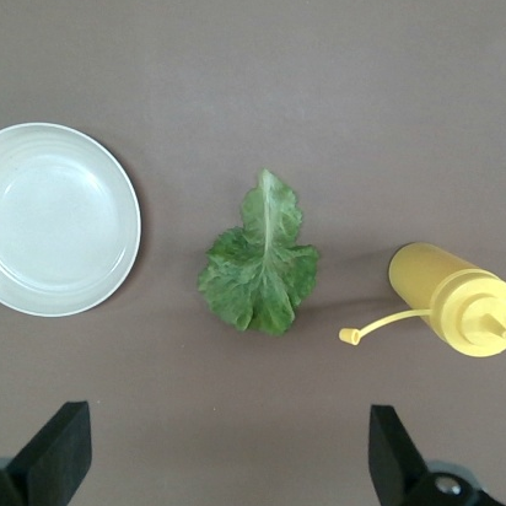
[request] Which way would a fan aimed from the green lettuce leaf at (x=260, y=258) at the yellow squeeze bottle at (x=457, y=301) push the air, right or left as seen by the camera?
A) left B) right
[reply] B)
[request] If a reach ended at the green lettuce leaf at (x=260, y=258) instead of the yellow squeeze bottle at (x=457, y=301), which way must the arm go to fix it, right or left?
A) right B) left
[reply] A)
